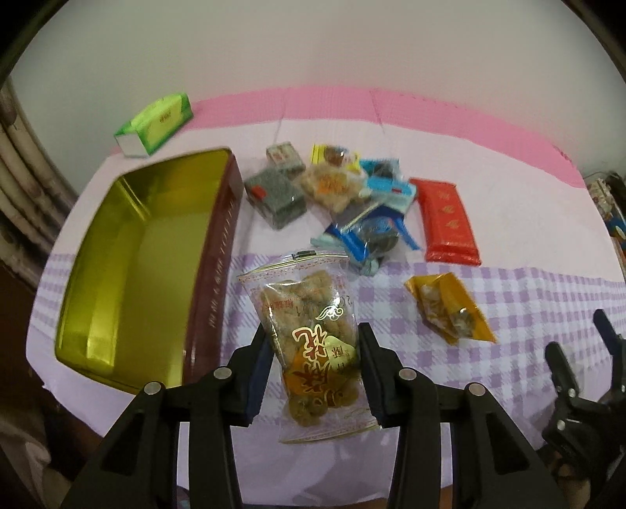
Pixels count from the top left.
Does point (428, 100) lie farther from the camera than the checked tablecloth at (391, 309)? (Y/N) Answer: Y.
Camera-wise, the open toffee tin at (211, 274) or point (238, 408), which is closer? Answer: I'd say point (238, 408).
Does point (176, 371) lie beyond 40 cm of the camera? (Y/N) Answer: N.
